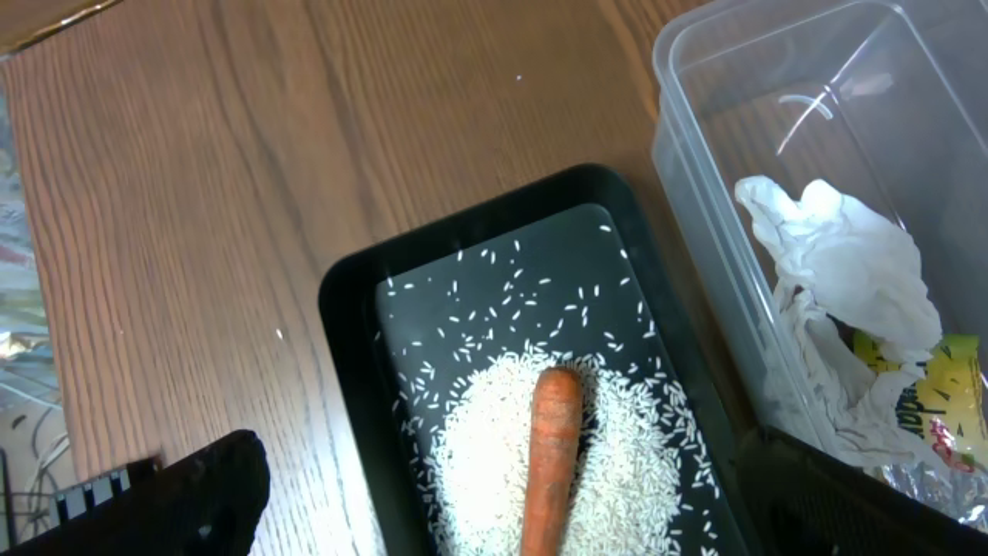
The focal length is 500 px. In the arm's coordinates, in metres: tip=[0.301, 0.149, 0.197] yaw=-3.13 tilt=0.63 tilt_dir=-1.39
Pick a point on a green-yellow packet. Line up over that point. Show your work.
Green-yellow packet: at (927, 410)
Spot straight below the gripper: (536, 396)
Gap right in the picture ≈ 0.200 m
Gap up in the picture ≈ -0.004 m
Picture right, in the arm's axes = (cos(yaw), sin(yaw)) = (cos(-3.13), sin(-3.13)) = (-1.000, -0.012)
Picture up, in the arm's axes = (-sin(yaw), cos(yaw)) = (0.012, -1.000)
Move = gap right × picture right + gap up × picture up = 0.200 × (-1.000, -0.012) + (-0.004) × (0.012, -1.000) = (-0.200, 0.002) m
New position = tip + move = (0.301, 0.149) + (-0.200, 0.002) = (0.101, 0.151) m
Length of the move = √((-0.200)² + 0.002²) = 0.200 m
Lined up before the move (within 0.02 m)? 0.200 ≥ 0.02, so no
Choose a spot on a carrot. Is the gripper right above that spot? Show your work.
Carrot: at (551, 454)
Spot straight below the gripper: (536, 396)
Gap right in the picture ≈ 0.008 m
Gap up in the picture ≈ -0.030 m
Picture right, in the arm's axes = (cos(yaw), sin(yaw)) = (cos(-3.13), sin(-3.13)) = (-1.000, -0.012)
Picture up, in the arm's axes = (-sin(yaw), cos(yaw)) = (0.012, -1.000)
Move = gap right × picture right + gap up × picture up = 0.008 × (-1.000, -0.012) + (-0.030) × (0.012, -1.000) = (-0.008, 0.030) m
New position = tip + move = (0.301, 0.149) + (-0.008, 0.030) = (0.293, 0.179) m
Length of the move = √((-0.008)² + 0.030²) = 0.031 m
Lined up (within 0.02 m)? 0.031 ≥ 0.02, so no
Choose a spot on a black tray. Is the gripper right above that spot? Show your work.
Black tray: at (348, 309)
Spot straight below the gripper: (536, 396)
Gap right in the picture ≈ -0.114 m
Gap up in the picture ≈ 0.048 m
Picture right, in the arm's axes = (cos(yaw), sin(yaw)) = (cos(-3.13), sin(-3.13)) = (-1.000, -0.012)
Picture up, in the arm's axes = (-sin(yaw), cos(yaw)) = (0.012, -1.000)
Move = gap right × picture right + gap up × picture up = -0.114 × (-1.000, -0.012) + 0.048 × (0.012, -1.000) = (0.115, -0.047) m
New position = tip + move = (0.301, 0.149) + (0.115, -0.047) = (0.416, 0.102) m
Length of the move = √(0.115² + (-0.047)²) = 0.124 m
Lined up (within 0.02 m)? 0.124 ≥ 0.02, so no
